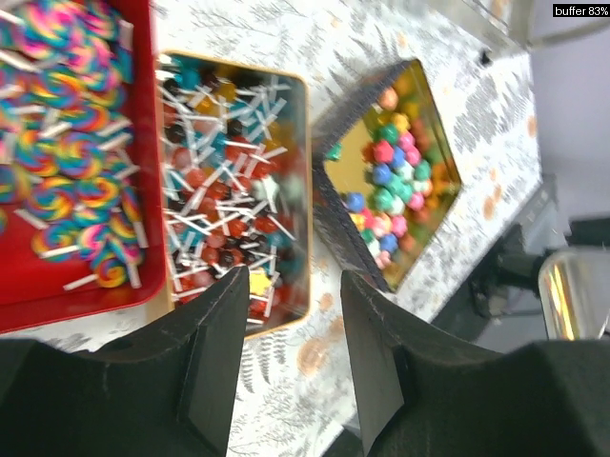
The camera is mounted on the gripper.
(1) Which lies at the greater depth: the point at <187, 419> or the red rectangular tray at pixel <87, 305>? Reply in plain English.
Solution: The red rectangular tray at pixel <87, 305>.
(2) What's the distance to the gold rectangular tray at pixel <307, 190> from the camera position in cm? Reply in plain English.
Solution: The camera is 29.3 cm from the gold rectangular tray at pixel <307, 190>.
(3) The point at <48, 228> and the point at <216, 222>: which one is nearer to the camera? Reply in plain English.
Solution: The point at <48, 228> sits closer.
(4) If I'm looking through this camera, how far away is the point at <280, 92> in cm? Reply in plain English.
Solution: The camera is 28.8 cm from the point at <280, 92>.
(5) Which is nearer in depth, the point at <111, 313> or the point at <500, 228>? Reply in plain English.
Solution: the point at <111, 313>
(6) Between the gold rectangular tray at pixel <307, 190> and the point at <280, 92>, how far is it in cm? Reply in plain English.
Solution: Somewhere around 7.8 cm.
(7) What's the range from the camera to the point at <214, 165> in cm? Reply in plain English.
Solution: That's 27.5 cm.
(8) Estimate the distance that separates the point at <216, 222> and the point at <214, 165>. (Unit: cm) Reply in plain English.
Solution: Somewhere around 4.2 cm.
